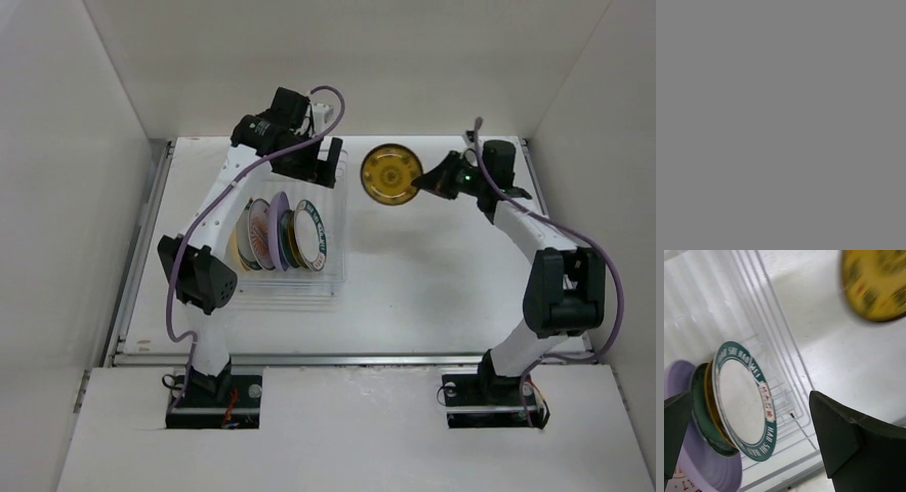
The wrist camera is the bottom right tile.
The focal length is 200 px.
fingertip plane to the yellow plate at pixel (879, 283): 273 mm.
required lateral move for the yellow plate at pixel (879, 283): Right.
